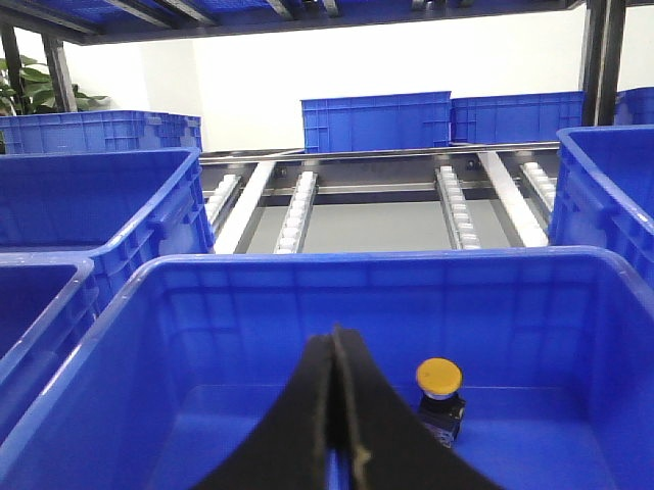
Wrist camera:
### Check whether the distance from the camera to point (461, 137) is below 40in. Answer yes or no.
no

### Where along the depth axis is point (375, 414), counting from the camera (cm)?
about 7.9cm

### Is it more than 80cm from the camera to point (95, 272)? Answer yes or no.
no

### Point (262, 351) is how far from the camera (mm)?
about 512mm

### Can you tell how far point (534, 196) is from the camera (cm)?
about 94.1cm

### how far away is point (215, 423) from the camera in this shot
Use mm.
about 499mm

